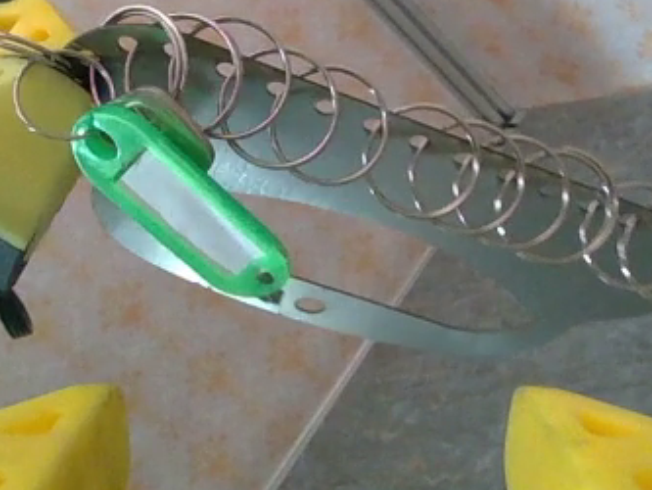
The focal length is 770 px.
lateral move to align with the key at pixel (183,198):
Left 2.4 centimeters
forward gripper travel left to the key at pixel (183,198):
4.9 centimeters
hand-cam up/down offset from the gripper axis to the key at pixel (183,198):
Up 0.2 centimeters
